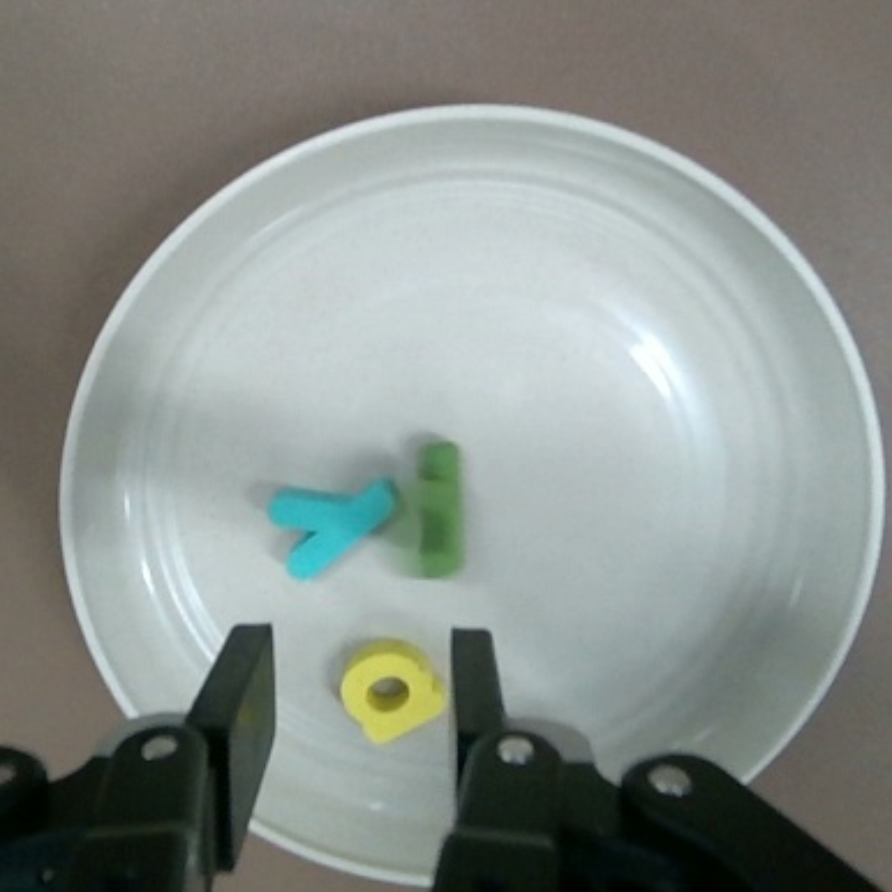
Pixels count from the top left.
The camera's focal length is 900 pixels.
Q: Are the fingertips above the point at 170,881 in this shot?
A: yes
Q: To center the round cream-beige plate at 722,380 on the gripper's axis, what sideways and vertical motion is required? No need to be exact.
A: right by 0.09 meters, up by 0.05 meters
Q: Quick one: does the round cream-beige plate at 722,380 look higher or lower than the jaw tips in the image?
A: higher
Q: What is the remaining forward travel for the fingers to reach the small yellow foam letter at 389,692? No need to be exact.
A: 0.08 meters
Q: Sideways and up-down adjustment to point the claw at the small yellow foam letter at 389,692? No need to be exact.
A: right by 0.00 meters, down by 0.04 meters
